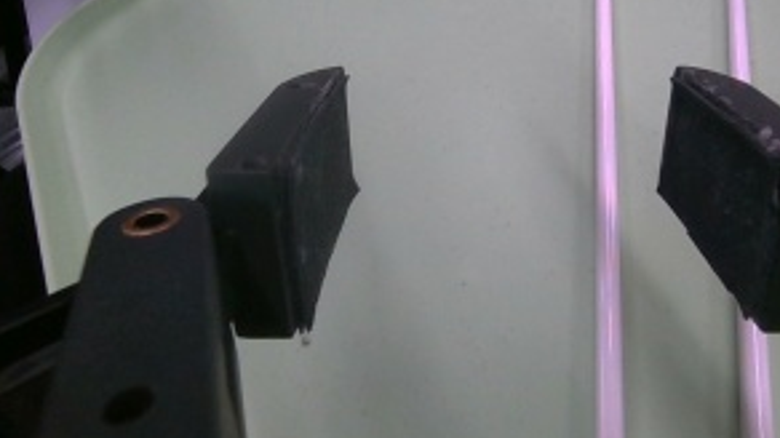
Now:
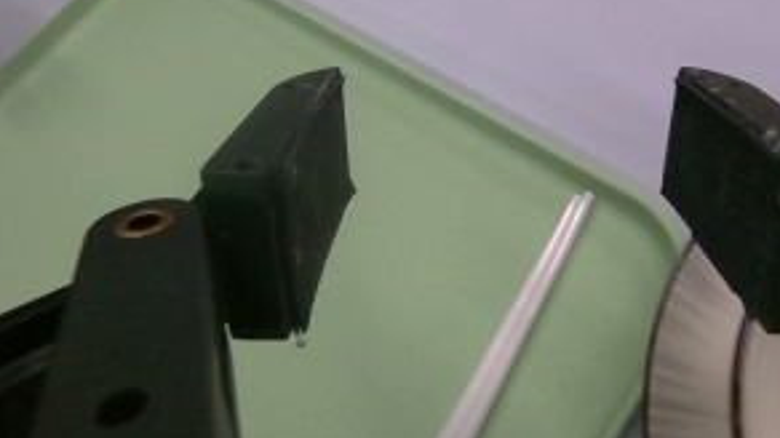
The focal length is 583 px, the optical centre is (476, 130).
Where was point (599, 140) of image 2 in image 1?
out of view
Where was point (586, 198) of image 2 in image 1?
out of view
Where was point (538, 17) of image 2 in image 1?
out of view
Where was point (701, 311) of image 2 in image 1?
out of view
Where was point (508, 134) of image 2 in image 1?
out of view
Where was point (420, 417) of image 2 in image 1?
out of view
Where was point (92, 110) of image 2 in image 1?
out of view
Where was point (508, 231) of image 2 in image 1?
out of view
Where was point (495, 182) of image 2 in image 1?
out of view
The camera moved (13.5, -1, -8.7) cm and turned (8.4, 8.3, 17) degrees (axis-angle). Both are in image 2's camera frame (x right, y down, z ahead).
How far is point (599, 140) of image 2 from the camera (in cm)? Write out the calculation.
Same point in image 1: out of view, so can't triangulate
Depth by eye ≈ 21.9 cm
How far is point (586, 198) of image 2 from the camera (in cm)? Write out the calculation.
Same point in image 1: out of view, so can't triangulate
Depth by eye ≈ 20.5 cm
